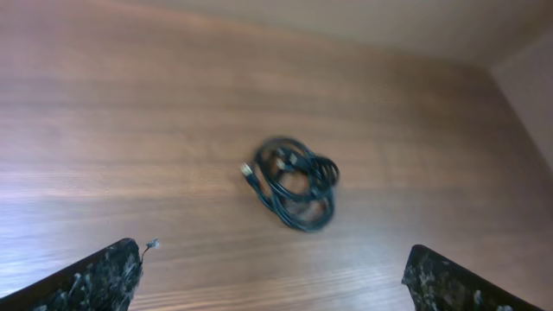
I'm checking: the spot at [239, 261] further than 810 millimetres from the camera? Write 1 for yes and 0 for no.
0
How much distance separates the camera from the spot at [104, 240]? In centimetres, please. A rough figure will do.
around 33 centimetres
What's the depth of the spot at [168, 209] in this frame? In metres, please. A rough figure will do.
around 0.37 metres
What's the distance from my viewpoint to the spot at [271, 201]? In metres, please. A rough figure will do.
around 0.42 metres
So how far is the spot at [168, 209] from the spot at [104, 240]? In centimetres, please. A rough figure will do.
around 8 centimetres
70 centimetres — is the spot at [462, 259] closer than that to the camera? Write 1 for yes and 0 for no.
1
